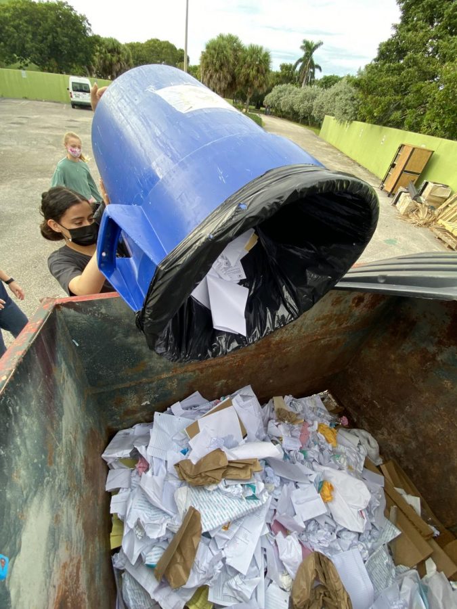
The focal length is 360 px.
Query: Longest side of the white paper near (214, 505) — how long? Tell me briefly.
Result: Judging from the image, the white paper near (214, 505) is about 27 centimetres long.
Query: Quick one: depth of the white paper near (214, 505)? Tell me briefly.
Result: The white paper near (214, 505) has a depth from the camera of 112 centimetres.
